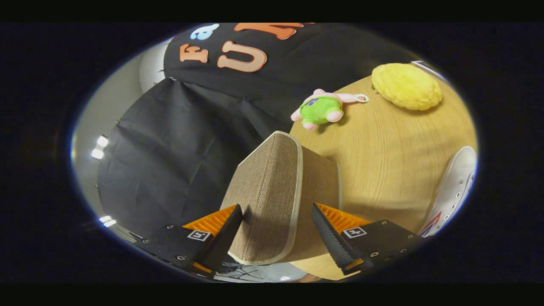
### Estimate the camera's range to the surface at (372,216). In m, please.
0.158 m

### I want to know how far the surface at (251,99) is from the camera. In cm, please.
81.6 cm

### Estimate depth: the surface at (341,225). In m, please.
0.089 m

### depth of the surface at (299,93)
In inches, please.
25.7 in

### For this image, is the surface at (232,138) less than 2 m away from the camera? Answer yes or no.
Yes

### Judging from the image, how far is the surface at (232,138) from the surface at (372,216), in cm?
88.3 cm

